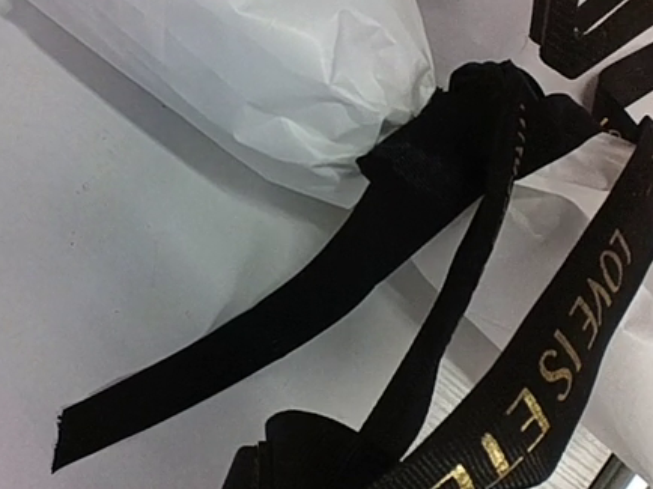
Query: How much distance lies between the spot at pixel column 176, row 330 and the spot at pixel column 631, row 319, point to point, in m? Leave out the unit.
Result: 0.182
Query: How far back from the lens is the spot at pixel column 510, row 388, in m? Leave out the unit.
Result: 0.086
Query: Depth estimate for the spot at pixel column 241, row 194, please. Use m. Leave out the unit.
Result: 0.241
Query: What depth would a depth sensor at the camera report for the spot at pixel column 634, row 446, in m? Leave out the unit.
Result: 0.127
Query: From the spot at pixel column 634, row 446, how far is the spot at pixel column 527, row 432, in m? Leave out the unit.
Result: 0.077
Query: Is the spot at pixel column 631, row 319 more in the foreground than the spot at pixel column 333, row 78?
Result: Yes.
